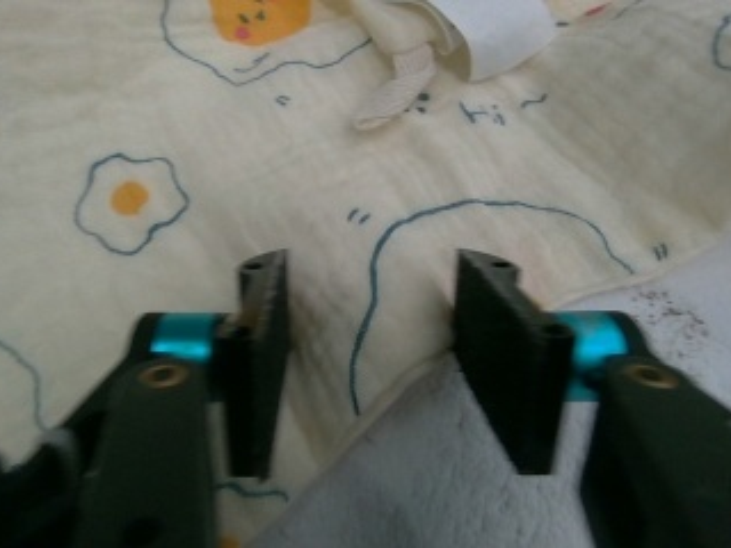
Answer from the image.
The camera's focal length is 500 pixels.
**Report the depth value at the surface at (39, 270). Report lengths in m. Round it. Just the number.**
0.10

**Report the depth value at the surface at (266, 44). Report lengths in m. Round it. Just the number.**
0.14

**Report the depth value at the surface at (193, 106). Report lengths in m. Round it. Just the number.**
0.13

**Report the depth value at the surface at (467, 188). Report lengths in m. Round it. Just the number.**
0.11

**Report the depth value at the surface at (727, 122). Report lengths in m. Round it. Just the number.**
0.11

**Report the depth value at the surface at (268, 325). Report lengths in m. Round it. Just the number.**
0.08

